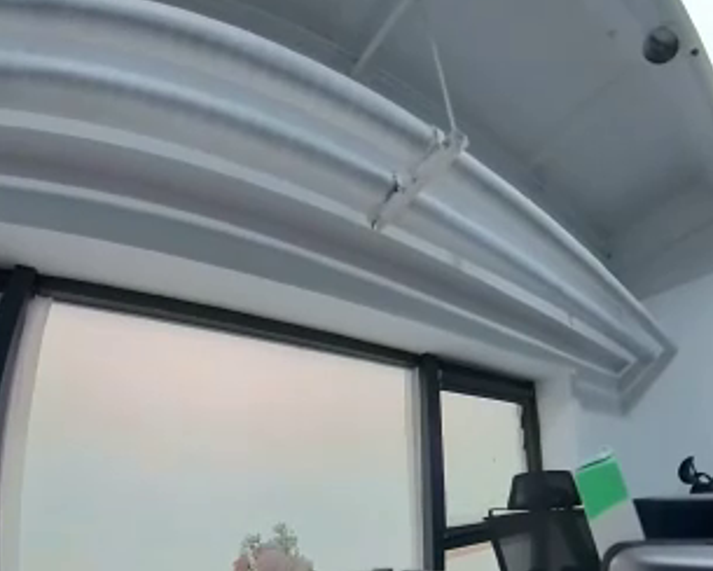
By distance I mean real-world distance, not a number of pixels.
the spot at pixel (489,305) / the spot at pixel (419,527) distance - 1.1 metres
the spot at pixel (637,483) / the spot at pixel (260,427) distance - 2.7 metres
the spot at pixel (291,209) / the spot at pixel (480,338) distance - 1.0 metres
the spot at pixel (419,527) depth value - 1.3 metres
